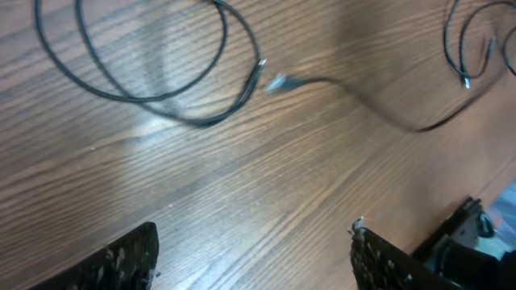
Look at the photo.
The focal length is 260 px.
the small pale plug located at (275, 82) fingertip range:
23.7 cm
